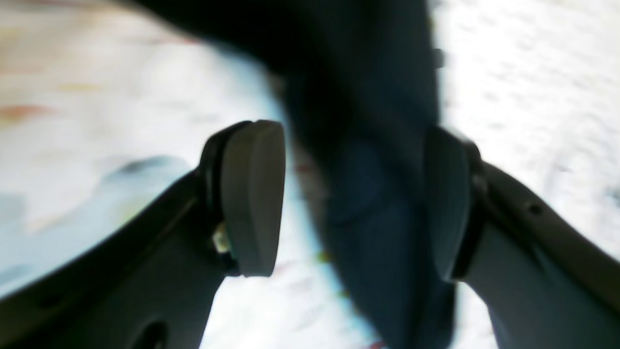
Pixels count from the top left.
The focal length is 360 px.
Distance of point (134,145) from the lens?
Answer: Somewhere near 16.7cm.
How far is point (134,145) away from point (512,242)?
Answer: Estimated: 15.6cm.
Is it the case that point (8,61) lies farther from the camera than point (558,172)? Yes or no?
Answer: no
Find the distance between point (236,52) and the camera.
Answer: Roughly 18.5cm from the viewpoint.
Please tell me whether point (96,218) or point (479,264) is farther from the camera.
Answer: The more distant is point (96,218).
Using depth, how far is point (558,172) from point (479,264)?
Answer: About 34.3cm.
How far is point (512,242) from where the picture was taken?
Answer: Looks like 6.8cm.
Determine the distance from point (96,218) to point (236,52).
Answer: My estimate is 9.9cm.
